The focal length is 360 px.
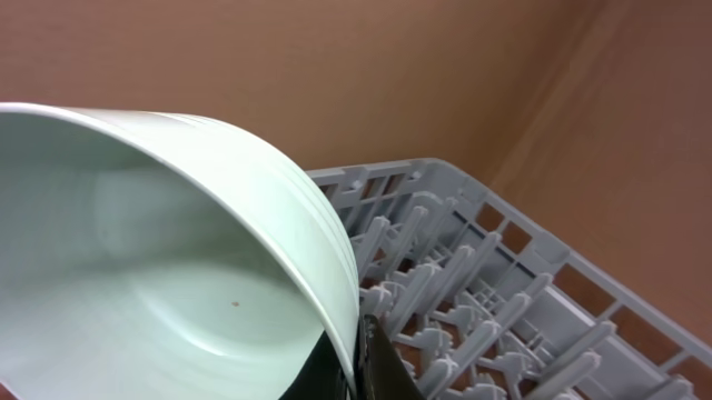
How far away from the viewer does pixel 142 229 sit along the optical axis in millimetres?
126

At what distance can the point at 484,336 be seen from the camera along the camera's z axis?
0.764 ft

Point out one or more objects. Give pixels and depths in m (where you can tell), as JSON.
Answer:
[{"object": "grey rack", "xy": [478, 278]}, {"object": "mint-green bowl", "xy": [167, 256], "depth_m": 0.132}]

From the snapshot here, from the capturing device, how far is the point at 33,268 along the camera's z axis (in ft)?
0.35

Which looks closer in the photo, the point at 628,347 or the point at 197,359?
the point at 197,359

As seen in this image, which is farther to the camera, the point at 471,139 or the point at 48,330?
the point at 471,139

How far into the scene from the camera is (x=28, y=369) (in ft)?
0.34

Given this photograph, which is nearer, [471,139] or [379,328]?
[379,328]

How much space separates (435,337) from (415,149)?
19.7cm

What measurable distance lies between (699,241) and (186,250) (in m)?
0.52

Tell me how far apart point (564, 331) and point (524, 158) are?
0.28 m

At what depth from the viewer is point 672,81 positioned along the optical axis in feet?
1.32

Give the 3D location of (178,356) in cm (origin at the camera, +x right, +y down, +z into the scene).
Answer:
(-6.1, 5.5, 12.5)

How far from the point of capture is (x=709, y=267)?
1.280ft

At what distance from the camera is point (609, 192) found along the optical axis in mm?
452

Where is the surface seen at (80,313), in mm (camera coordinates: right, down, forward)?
(-89, 37, 117)

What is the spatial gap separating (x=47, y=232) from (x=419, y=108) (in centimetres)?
30.7

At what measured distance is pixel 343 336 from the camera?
0.07 metres
